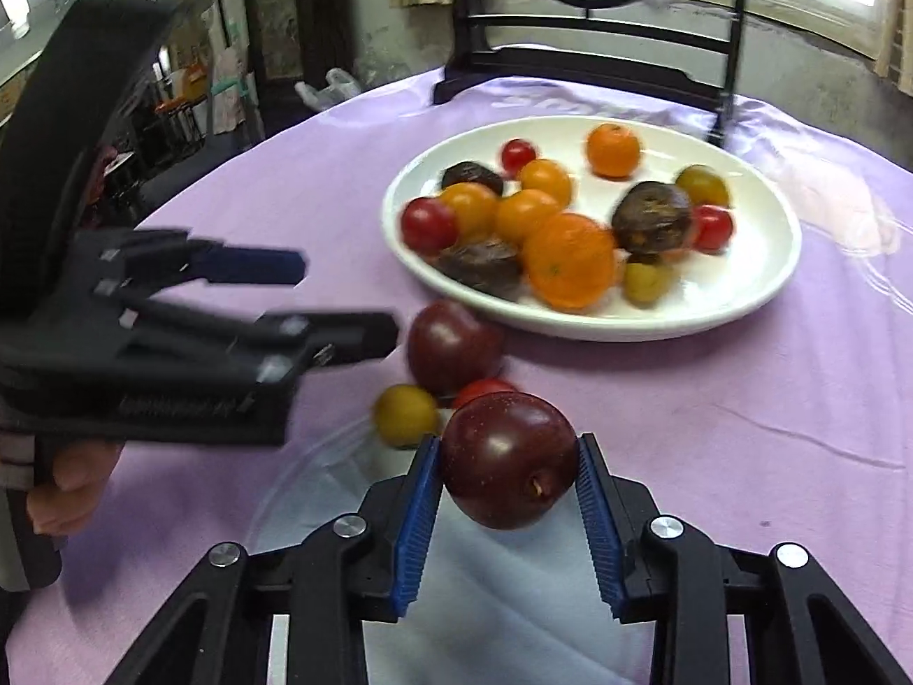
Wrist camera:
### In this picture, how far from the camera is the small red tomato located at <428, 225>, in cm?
20.7 centimeters.

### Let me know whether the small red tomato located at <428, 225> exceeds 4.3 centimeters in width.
No.

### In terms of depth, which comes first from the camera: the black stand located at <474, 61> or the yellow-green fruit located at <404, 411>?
The yellow-green fruit.

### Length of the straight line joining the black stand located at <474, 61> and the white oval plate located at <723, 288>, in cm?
48.0 centimeters.

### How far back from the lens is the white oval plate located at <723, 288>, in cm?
21.5 centimeters.

